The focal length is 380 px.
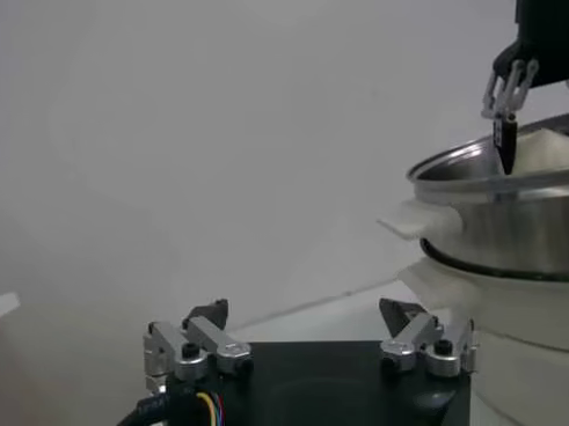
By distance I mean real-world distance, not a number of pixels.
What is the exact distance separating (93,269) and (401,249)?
0.545 m

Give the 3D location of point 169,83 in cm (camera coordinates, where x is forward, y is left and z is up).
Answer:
(60.9, 18.4, 20.6)

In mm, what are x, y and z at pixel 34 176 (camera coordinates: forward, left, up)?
(628, 416, 60)

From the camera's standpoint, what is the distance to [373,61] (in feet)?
2.018

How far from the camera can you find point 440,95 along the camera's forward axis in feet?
2.060

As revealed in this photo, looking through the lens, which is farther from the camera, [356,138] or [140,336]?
[140,336]

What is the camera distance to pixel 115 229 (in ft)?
2.135

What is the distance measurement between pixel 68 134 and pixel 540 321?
66.9 cm

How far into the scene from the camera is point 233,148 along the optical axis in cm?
63.2

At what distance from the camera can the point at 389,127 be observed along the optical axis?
2.085 ft

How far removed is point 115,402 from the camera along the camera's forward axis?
2.338ft

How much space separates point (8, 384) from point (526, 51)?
37.10 inches

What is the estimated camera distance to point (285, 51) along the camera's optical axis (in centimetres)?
60.7

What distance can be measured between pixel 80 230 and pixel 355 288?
1.607 ft

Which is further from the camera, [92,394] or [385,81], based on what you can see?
[92,394]

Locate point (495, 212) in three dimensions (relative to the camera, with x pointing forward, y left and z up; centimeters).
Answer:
(25.5, -14.2, 0.0)

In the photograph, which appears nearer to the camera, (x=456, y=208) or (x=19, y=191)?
(x=456, y=208)

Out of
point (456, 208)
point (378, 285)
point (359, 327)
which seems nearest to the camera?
point (456, 208)

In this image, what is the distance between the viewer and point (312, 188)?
2.130 ft

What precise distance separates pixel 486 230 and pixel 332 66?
43.2 cm

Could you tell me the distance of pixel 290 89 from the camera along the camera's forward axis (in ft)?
2.028

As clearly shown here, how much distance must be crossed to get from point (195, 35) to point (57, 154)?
0.975 ft

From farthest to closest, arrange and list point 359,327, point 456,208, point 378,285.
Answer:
point 378,285 → point 359,327 → point 456,208
